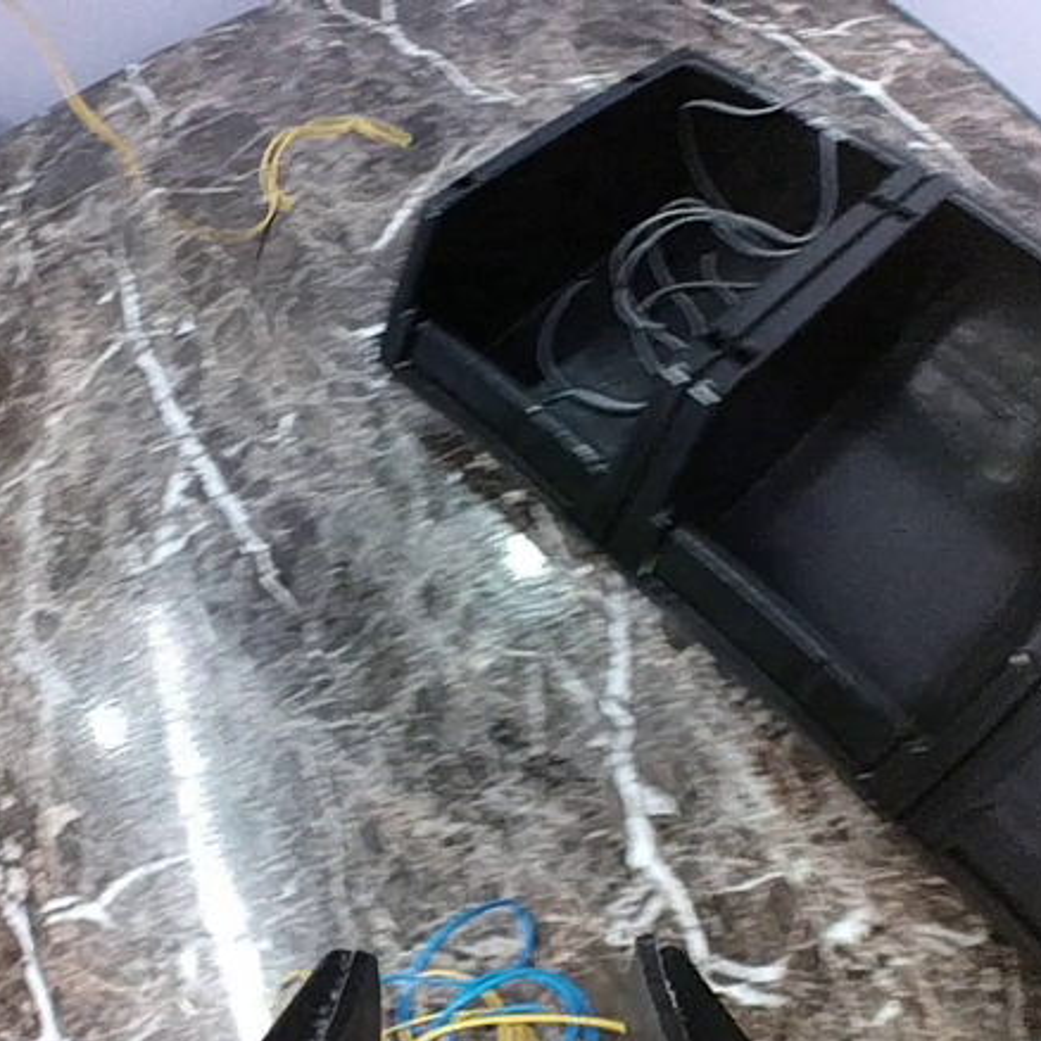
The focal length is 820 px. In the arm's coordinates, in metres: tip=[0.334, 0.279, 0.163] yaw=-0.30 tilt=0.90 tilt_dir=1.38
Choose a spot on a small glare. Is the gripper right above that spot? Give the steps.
Small glare: pixel (526, 559)
Spot straight below the gripper: (574, 955)
Error right in the picture ≈ -0.013 m
Error up in the picture ≈ 0.134 m
Picture right, in the arm's axes = (cos(yaw), sin(yaw)) = (cos(-0.30), sin(-0.30)) = (0.955, -0.296)
Picture up, in the arm's axes = (-sin(yaw), cos(yaw)) = (0.296, 0.955)
Move = error right × picture right + error up × picture up = -0.013 × (0.955, -0.296) + 0.134 × (0.296, 0.955) = (0.027, 0.132) m
Goal = tip + move = (0.334, 0.279) + (0.027, 0.132) = (0.361, 0.411) m
Distance to move = √(0.027² + 0.132²) = 0.135 m
Lined up (within 0.02 m)? 0.135 ≥ 0.02, so no
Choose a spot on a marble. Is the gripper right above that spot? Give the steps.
Marble: pixel (250, 683)
Spot straight below the gripper: (574, 955)
Error right in the picture ≈ -0.115 m
Error up in the picture ≈ 0.093 m
Picture right, in the arm's axes = (cos(yaw), sin(yaw)) = (cos(-0.30), sin(-0.30)) = (0.955, -0.296)
Picture up, in the arm's axes = (-sin(yaw), cos(yaw)) = (0.296, 0.955)
Move = error right × picture right + error up × picture up = -0.115 × (0.955, -0.296) + 0.093 × (0.296, 0.955) = (-0.082, 0.123) m
Goal = tip + move = (0.334, 0.279) + (-0.082, 0.123) = (0.252, 0.402) m
Distance to move = √((-0.082)² + 0.123²) = 0.148 m
Lined up (within 0.02 m)? 0.148 ≥ 0.02, so no
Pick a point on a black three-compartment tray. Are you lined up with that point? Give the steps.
Black three-compartment tray: pixel (968, 516)
Spot straight below the gripper: (574, 955)
Error right in the picture ≈ 0.150 m
Error up in the picture ≈ 0.137 m
Picture right, in the arm's axes = (cos(yaw), sin(yaw)) = (cos(-0.30), sin(-0.30)) = (0.955, -0.296)
Picture up, in the arm's axes = (-sin(yaw), cos(yaw)) = (0.296, 0.955)
Move = error right × picture right + error up × picture up = 0.150 × (0.955, -0.296) + 0.137 × (0.296, 0.955) = (0.184, 0.086) m
Goal = tip + move = (0.334, 0.279) + (0.184, 0.086) = (0.518, 0.365) m
Distance to move = √(0.184² + 0.086²) = 0.203 m
Lined up (within 0.02 m)? 0.203 ≥ 0.02, so no
